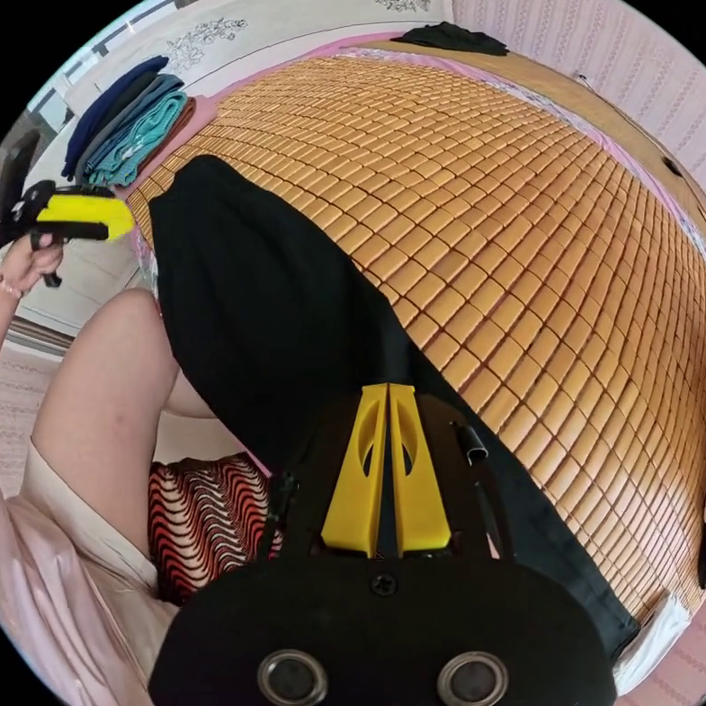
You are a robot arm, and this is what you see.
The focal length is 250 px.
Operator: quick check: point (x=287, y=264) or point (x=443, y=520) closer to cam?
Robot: point (x=443, y=520)
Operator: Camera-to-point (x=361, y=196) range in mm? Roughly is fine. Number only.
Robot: 295
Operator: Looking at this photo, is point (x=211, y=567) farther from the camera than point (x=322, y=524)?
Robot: yes
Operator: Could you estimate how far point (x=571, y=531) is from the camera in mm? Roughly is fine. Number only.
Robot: 146
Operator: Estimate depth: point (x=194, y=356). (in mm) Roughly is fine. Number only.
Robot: 262
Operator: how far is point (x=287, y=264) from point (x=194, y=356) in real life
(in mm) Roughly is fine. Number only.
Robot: 144
